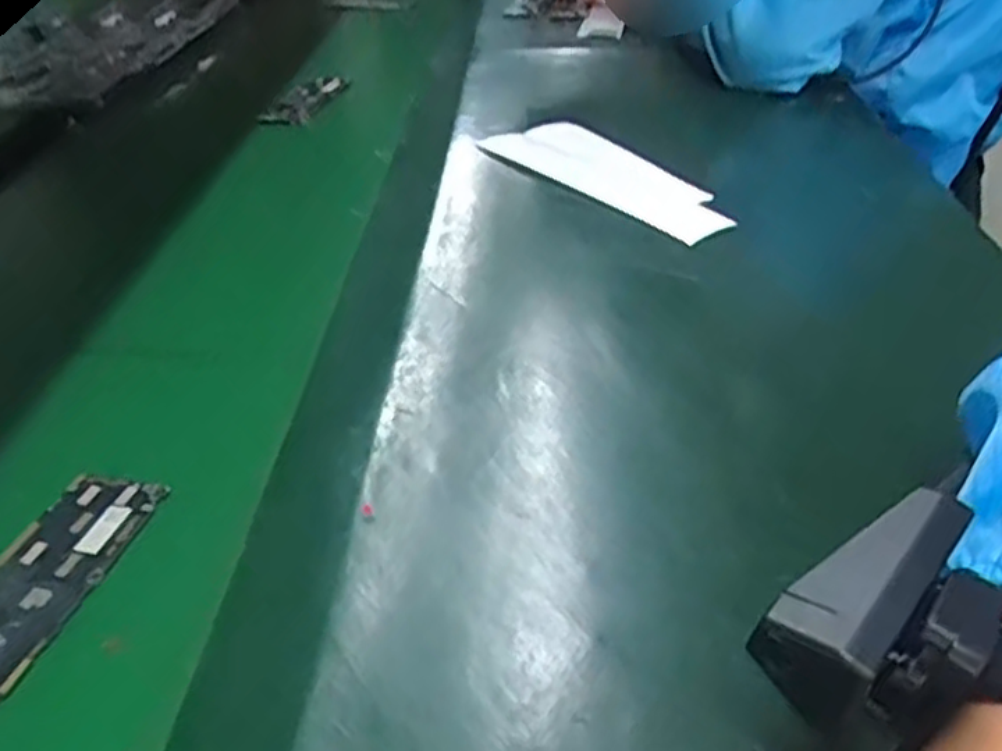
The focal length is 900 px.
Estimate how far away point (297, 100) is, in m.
0.80
